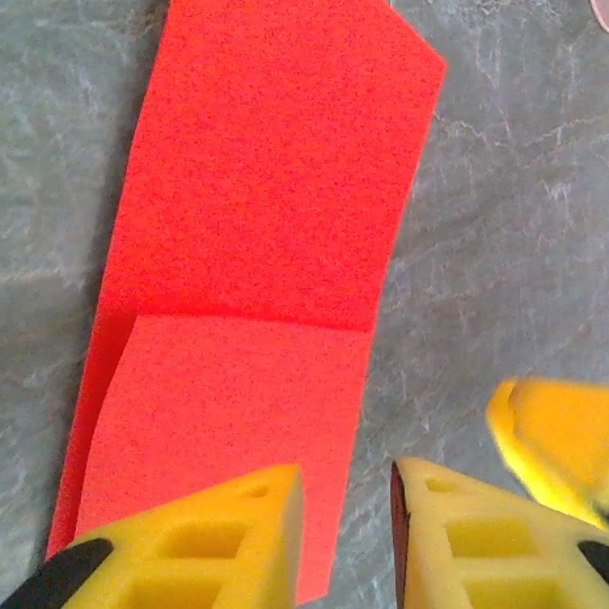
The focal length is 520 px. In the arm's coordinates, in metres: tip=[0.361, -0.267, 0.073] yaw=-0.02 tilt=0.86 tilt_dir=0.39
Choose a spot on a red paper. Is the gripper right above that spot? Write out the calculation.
Red paper: pixel (215, 398)
Where the gripper would land: (182, 408)
Offset right in the image ≈ 0.009 m
Offset up in the image ≈ -0.001 m
Image right, in the arm's axes = (cos(yaw), sin(yaw)) = (cos(-0.02), sin(-0.02)) = (1.000, -0.020)
Image up, in the arm's axes = (-sin(yaw), cos(yaw)) = (0.020, 1.000)
Move = offset right * image right + offset up * image up = 0.009 * (1.000, -0.020) + (-0.001) * (0.020, 1.000) = (0.009, -0.001) m
Goal = tip + move = (0.361, -0.267) + (0.009, -0.001) = (0.370, -0.268) m
Length of the move = sqrt(0.009^2 + (-0.001)^2) = 0.009 m
Lined up (within 0.02 m)? 0.009 < 0.02, so yes
